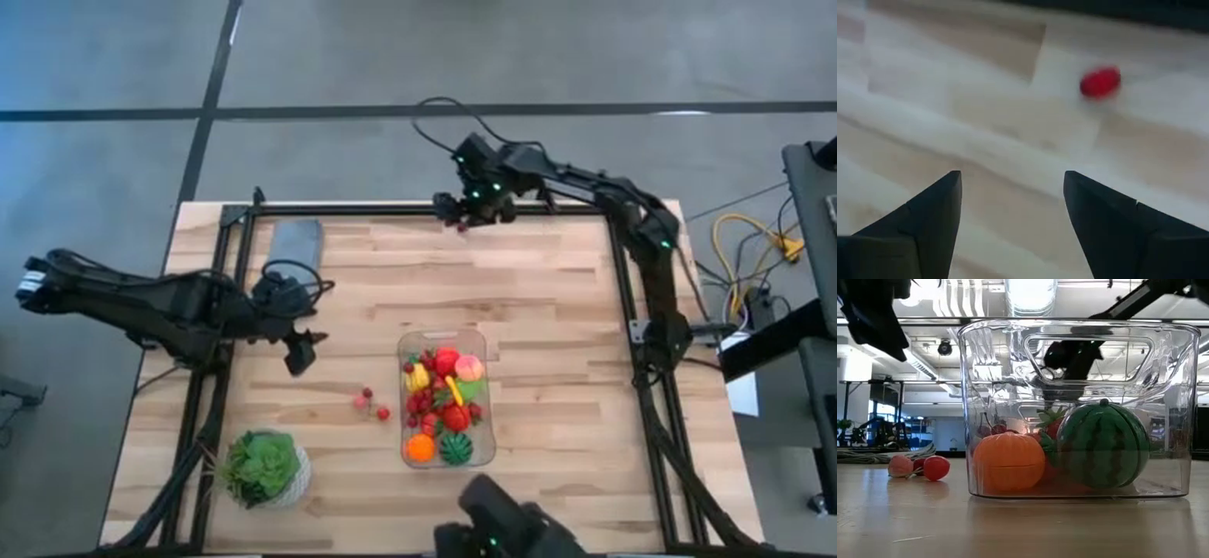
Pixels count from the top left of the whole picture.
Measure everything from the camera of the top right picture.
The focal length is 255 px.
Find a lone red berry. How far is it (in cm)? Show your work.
Location: (1101, 83)
Endpoints: (1080, 82), (1120, 82)
Size in pixels = 1120 - 1080 = 40 px
True size: about 2.5 cm
Depth = focal length * true size / size in pixels = 255 * 2.5 / 40 = 15.9 cm
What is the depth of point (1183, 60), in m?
0.148
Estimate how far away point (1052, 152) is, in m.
0.192
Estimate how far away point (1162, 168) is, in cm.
16.4
